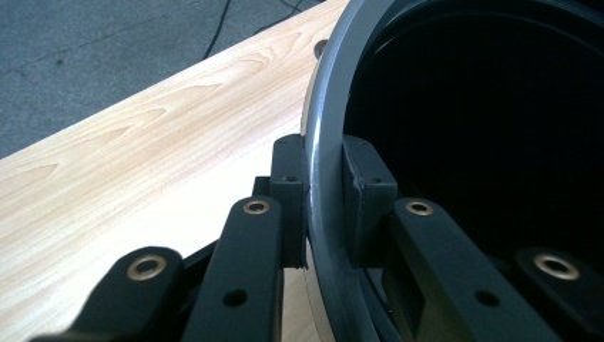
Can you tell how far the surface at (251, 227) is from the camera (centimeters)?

About 6.9 centimeters.

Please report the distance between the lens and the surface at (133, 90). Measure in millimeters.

About 1084 millimeters.

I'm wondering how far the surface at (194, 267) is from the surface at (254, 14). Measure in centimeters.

About 138.2 centimeters.

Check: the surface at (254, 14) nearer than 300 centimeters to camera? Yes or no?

Yes.

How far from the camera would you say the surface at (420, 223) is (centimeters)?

About 7.0 centimeters.

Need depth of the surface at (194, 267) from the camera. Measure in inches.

About 2.7 inches.

